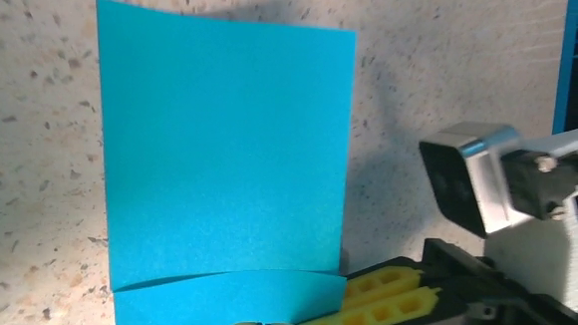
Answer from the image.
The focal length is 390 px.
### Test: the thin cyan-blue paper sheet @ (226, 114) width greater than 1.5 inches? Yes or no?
Yes.

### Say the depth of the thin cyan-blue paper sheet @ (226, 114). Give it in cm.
14.0 centimetres.

